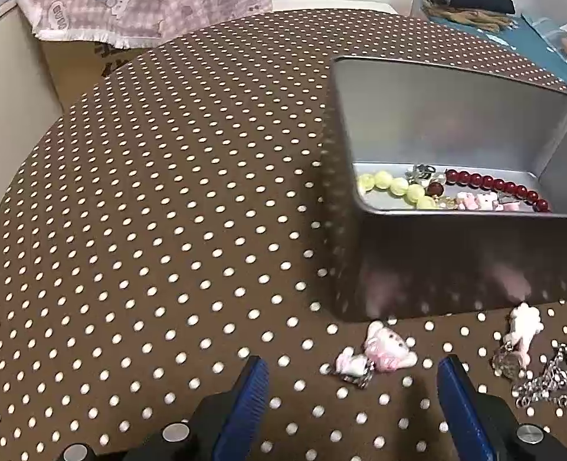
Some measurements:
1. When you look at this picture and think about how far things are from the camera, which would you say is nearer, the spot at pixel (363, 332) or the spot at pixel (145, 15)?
spot at pixel (363, 332)
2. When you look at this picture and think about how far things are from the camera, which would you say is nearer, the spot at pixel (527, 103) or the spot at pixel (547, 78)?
spot at pixel (527, 103)
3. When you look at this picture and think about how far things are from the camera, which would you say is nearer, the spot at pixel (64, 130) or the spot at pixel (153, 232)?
spot at pixel (153, 232)
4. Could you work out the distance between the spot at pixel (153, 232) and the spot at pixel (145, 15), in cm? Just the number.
74.3
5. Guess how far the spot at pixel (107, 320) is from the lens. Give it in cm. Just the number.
15.2
